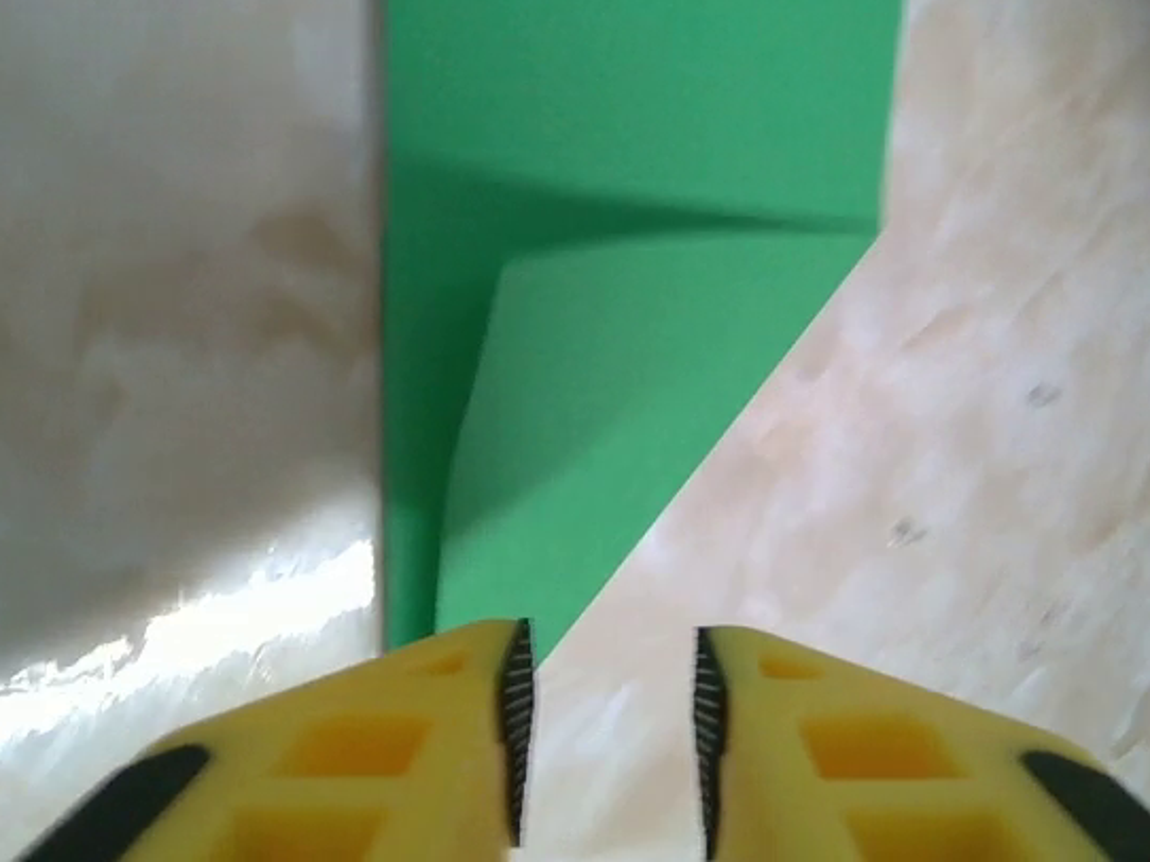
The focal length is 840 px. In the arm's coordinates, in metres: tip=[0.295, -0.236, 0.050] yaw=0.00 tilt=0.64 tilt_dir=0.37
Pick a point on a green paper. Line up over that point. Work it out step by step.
Green paper: at (643, 35)
Going straight down, the gripper lands at: (468, 538)
Error right in the image ≈ 0.030 m
Error up in the image ≈ 0.073 m
Image right, in the arm's axes = (cos(yaw), sin(yaw)) = (cos(0.00), sin(0.00)) = (1.000, 0.000)
Image up, in the arm's axes = (-sin(yaw), cos(yaw)) = (0.000, 1.000)
Move = error right × image right + error up × image up = 0.030 × (1.000, 0.000) + 0.073 × (0.000, 1.000) = (0.030, 0.073) m
Goal = tip + move = (0.295, -0.236) + (0.030, 0.073) = (0.325, -0.163) m
Length of the move = √(0.030² + 0.073²) = 0.079 m
Already lined up (within 0.02 m)? 0.079 ≥ 0.02, so no
